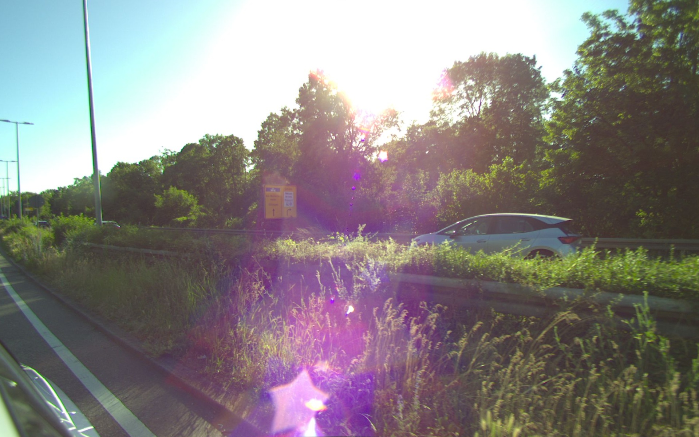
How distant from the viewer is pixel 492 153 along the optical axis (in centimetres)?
3817

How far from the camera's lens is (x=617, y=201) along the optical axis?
1511 cm

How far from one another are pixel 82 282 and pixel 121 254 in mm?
1725

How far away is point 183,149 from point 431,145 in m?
56.3

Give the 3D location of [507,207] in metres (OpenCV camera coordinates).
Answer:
(8.04, -0.50, 17.84)

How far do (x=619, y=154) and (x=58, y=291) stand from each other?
792 inches

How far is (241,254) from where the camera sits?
613cm

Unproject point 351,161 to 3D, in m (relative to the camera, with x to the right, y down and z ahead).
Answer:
(0.69, -4.94, 33.41)

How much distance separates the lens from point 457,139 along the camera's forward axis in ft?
130

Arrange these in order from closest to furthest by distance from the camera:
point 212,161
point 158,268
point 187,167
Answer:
point 158,268 < point 187,167 < point 212,161

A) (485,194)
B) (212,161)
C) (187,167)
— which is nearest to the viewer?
(485,194)

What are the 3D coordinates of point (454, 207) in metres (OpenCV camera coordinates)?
(5.73, -0.49, 18.80)

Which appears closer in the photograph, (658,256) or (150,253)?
(658,256)

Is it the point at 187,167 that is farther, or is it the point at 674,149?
the point at 187,167

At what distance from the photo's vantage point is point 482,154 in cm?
3771

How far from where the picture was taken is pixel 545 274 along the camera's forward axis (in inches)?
133

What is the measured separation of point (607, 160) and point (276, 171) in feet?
126

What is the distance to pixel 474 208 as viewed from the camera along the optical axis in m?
18.7

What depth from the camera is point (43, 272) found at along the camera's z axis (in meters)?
9.84

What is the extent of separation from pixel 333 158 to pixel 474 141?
15376 mm

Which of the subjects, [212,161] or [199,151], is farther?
[212,161]

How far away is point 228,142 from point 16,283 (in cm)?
6914

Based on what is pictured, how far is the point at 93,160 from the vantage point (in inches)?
464
